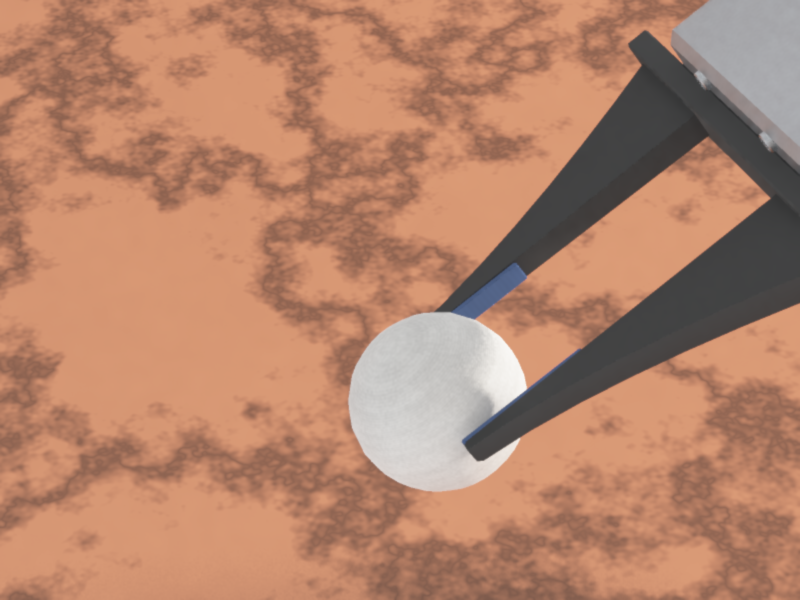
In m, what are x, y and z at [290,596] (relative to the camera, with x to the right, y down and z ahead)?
(-0.040, 0.109, 0.865)

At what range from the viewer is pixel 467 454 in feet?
1.668

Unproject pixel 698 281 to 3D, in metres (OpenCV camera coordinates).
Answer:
(0.063, -0.004, 0.494)

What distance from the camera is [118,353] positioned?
0.971m

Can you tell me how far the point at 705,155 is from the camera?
107.0 cm

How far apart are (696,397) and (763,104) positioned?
1.489 ft

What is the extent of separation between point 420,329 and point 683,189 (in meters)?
0.554

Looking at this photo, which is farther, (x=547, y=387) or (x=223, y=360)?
(x=223, y=360)

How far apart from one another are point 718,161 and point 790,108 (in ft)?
1.891

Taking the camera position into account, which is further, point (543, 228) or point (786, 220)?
point (543, 228)

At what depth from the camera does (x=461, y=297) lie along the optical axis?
54.0 cm

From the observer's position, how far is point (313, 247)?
102.3 centimetres

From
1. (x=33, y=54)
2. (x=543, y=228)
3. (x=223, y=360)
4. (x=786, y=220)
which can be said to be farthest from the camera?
(x=33, y=54)

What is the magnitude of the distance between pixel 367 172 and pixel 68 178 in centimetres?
13.5

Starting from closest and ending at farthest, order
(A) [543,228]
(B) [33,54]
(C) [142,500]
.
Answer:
(A) [543,228] < (C) [142,500] < (B) [33,54]

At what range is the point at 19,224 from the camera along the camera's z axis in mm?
1039

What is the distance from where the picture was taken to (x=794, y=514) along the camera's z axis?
89.3 cm

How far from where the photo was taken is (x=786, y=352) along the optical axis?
37.99 inches

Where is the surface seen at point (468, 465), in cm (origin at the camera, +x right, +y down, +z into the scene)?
(1.5, 3.6, 51.1)

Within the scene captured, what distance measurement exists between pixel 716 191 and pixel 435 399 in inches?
22.27

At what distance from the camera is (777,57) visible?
50.8 centimetres

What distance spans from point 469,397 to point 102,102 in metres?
0.635
